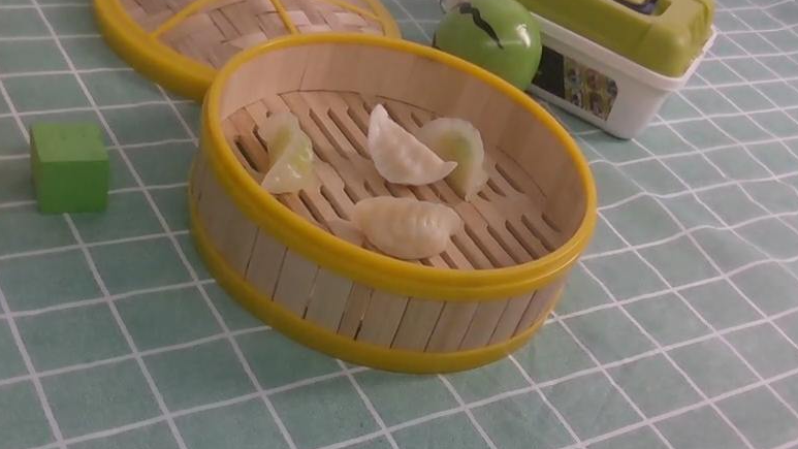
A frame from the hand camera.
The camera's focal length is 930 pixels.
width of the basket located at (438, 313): 19.9 centimetres
